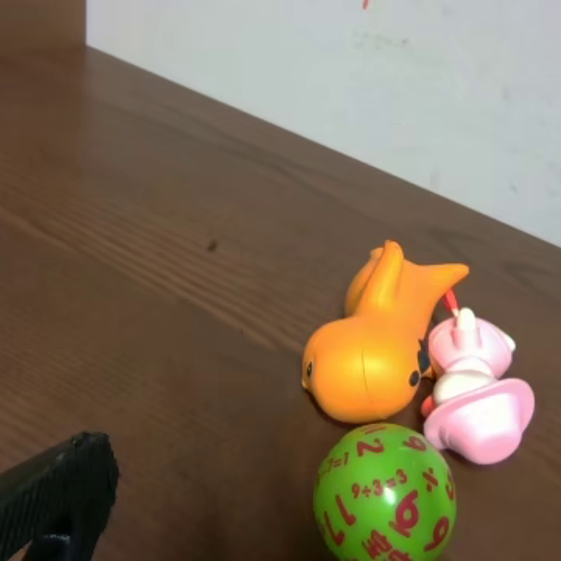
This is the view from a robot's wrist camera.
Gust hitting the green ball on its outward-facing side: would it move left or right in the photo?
left
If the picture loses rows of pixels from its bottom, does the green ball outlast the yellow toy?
no
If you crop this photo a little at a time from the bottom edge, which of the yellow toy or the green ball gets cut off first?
the green ball
